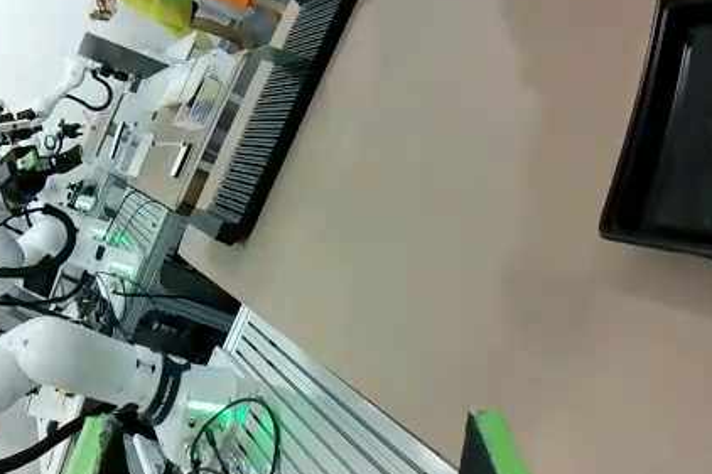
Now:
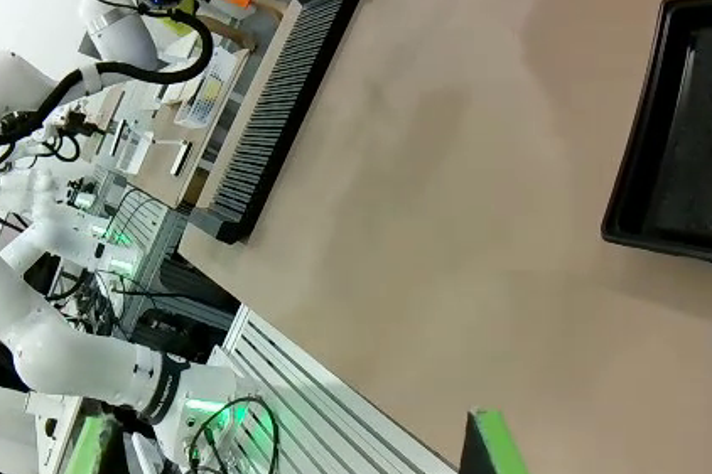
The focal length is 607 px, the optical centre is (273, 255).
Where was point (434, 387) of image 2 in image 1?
[433, 386]
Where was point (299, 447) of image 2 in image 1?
[300, 447]
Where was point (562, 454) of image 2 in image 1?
[561, 452]
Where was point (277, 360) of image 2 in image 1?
[278, 360]
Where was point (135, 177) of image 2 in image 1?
[135, 179]
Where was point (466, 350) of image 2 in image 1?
[465, 348]
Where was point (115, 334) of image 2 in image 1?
[116, 336]
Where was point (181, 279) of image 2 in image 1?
[181, 280]
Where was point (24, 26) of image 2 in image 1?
[23, 28]
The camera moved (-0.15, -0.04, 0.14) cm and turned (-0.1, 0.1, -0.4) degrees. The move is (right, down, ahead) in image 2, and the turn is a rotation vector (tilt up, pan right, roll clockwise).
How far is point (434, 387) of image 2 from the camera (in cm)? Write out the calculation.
In image 1: (433, 386)
Lens distortion: small
With the camera's turn undone = (433, 386) rotated by (0.1, -0.1, 0.4) degrees = (431, 386)
Disparity in x = 431 - 434 = -3 px, too small to triangulate
Depth by eye ≈ 46.9 cm
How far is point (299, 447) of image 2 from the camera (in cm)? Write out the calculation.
In image 1: (300, 447)
Lens distortion: small
With the camera's turn undone = (300, 447) rotated by (0.1, -0.1, 0.4) degrees = (298, 446)
Disparity in x = 298 - 299 = -1 px, too small to triangulate
Depth by eye ≈ 85.2 cm
